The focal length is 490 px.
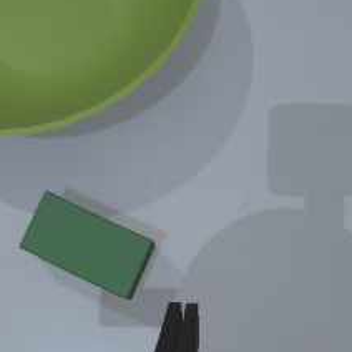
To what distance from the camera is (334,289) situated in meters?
0.217

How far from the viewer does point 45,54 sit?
9.41 inches

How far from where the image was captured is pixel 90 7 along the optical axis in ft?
0.806

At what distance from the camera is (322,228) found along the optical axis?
22.4cm

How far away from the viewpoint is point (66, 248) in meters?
0.197
